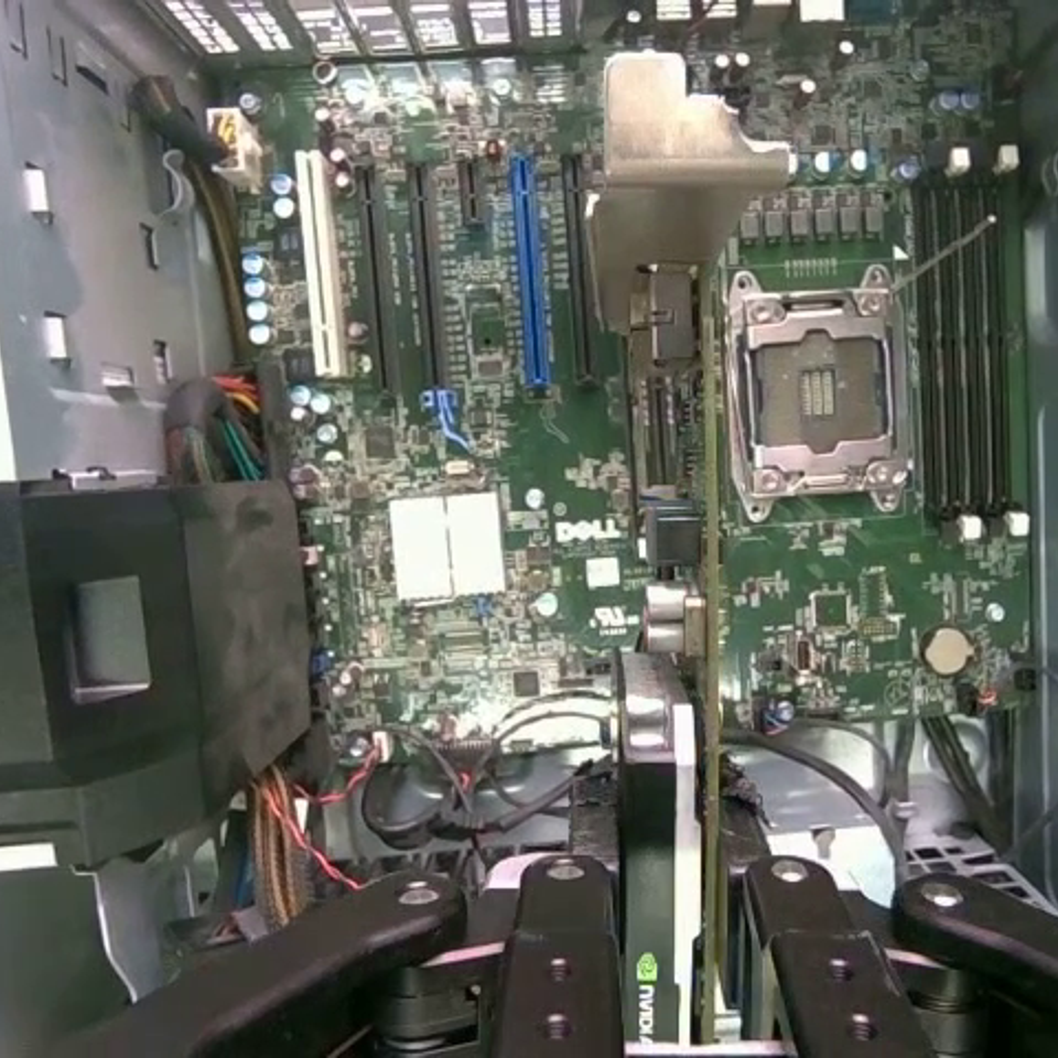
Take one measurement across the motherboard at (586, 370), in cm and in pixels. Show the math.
Real span: about 30.5 cm
Opposite edges: (286, 384), (1022, 352)
Apparent span = sqrt((1022 - 286)^2 + (384 - 352)^2) = 737 px
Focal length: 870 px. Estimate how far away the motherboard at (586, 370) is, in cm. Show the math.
Distance from the camera = focal length * real span / apparent span = 870 * 30.5 / 737 = 36.0 cm
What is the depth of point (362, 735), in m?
0.37
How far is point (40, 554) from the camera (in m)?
0.21
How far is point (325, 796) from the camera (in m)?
0.34
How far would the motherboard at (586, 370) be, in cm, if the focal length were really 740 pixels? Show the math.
Distance from the camera = focal length * real span / apparent span = 740 * 30.5 / 737 = 30.6 cm
